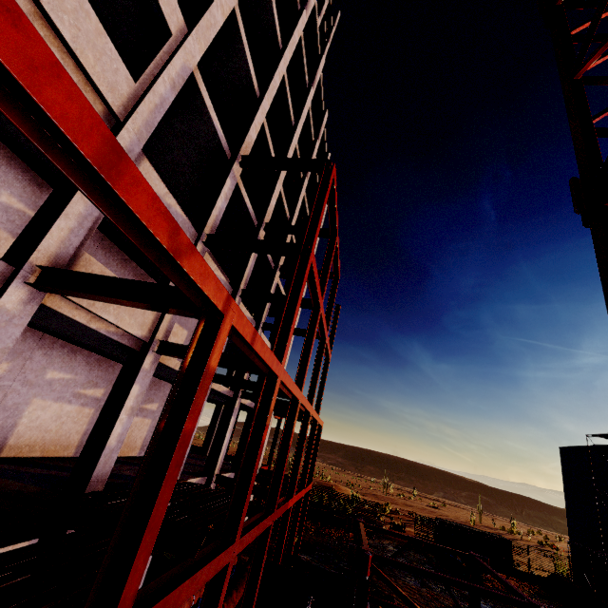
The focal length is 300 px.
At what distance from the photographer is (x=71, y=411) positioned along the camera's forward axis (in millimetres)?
11289

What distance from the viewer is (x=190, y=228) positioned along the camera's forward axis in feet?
33.0

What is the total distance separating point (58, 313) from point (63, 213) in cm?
221

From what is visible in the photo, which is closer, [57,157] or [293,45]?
[57,157]

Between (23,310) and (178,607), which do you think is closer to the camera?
(178,607)

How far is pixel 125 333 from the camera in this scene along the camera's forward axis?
8.23 metres

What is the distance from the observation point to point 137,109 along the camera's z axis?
7152mm

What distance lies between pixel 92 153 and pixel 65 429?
1284 centimetres

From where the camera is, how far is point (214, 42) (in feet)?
39.6

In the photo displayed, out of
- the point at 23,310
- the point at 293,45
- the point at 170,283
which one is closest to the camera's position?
the point at 23,310

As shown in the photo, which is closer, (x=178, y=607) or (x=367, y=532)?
(x=178, y=607)

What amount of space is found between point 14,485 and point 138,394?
2916 millimetres

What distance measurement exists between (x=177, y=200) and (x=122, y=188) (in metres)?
14.2

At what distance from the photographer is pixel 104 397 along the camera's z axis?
1268cm

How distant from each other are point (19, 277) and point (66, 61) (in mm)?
4229

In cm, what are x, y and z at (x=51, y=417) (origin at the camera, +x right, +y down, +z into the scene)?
(-877, 395, 1057)

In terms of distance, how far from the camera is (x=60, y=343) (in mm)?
10477

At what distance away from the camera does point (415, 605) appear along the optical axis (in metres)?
4.34

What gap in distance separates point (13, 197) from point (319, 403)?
55.7 feet

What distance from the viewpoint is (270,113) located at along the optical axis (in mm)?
18469

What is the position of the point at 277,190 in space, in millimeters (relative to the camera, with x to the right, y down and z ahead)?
(-1468, -6378, 17078)

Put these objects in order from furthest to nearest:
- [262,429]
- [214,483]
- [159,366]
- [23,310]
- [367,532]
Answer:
[367,532]
[214,483]
[159,366]
[262,429]
[23,310]

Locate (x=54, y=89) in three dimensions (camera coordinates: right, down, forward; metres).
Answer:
(-1.54, -1.33, 1.88)
